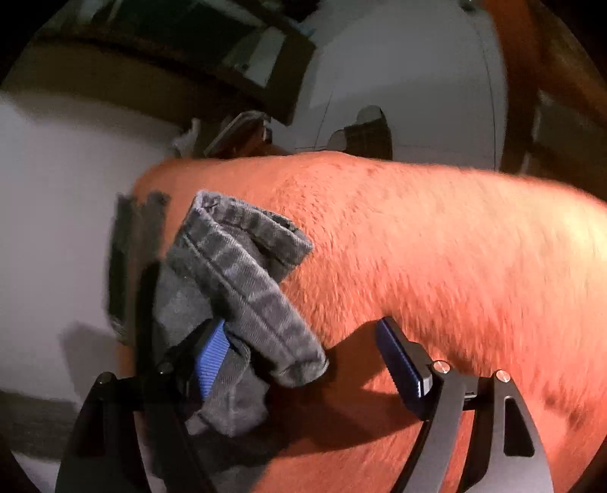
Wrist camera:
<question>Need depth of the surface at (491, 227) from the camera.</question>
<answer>3.5 inches</answer>
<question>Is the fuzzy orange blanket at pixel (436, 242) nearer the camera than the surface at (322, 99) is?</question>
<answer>yes</answer>
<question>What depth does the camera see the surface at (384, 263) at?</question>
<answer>4.7 inches</answer>
